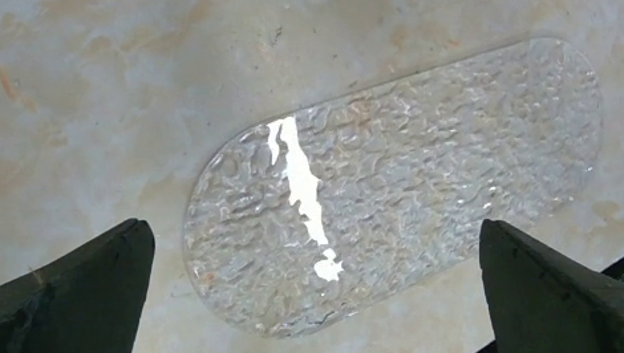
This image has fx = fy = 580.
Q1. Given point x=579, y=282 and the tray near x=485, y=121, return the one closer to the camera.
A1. point x=579, y=282

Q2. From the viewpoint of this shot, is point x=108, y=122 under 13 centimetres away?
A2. nope

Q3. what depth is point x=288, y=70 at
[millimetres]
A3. 292 millimetres

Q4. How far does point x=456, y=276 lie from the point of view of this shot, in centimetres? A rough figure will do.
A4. 36 centimetres

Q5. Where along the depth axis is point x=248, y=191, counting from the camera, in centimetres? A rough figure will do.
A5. 29 centimetres

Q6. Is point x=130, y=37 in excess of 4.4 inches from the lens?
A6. yep

